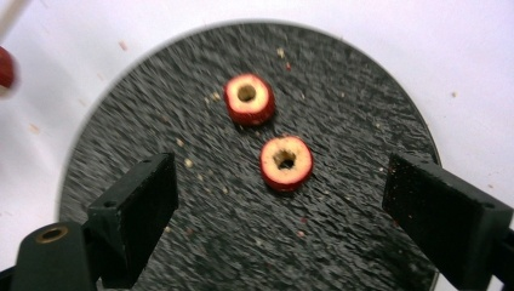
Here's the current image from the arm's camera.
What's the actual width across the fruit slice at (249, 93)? 2.6 centimeters
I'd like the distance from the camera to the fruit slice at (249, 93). 15.6 centimeters
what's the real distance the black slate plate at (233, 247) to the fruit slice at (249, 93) 8.8 centimeters
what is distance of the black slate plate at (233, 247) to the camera 14.3 centimeters
